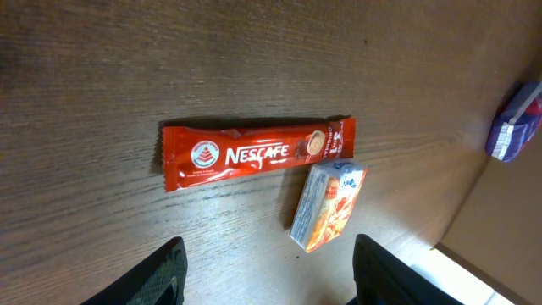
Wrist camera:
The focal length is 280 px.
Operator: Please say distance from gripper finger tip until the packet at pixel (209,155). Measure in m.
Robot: 0.068 m
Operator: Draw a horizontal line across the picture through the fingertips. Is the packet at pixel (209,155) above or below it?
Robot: above
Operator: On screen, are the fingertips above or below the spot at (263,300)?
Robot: above
